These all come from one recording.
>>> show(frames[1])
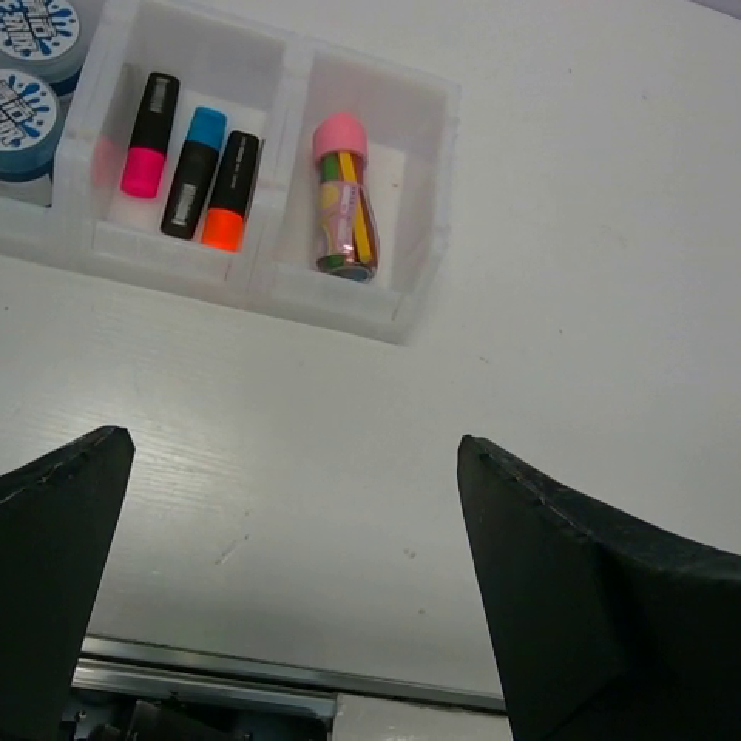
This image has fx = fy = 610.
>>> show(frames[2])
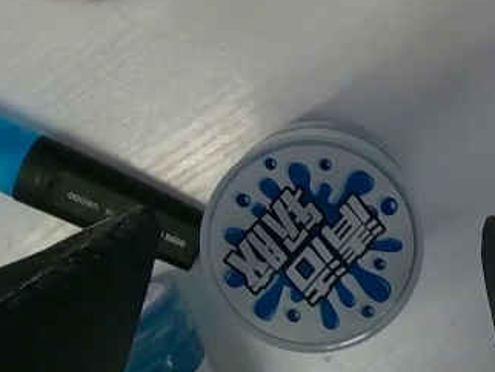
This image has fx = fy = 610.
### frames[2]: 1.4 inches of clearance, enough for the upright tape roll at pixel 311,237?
no

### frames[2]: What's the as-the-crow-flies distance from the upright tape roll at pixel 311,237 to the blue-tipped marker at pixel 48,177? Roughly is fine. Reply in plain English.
Around 5 inches, point to point.

